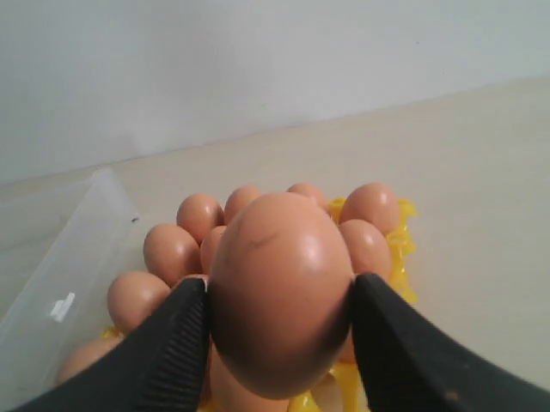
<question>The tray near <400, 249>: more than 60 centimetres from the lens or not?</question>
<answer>no</answer>
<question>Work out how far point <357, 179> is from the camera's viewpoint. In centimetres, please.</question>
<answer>Its depth is about 45.0 centimetres.</answer>
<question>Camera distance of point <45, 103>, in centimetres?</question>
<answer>Looks like 59.3 centimetres.</answer>
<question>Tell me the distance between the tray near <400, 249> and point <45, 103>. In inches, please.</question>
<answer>Close to 20.8 inches.</answer>
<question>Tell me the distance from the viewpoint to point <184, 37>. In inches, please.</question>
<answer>The camera is 20.7 inches from point <184, 37>.</answer>
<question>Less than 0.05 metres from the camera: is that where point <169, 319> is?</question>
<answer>no</answer>
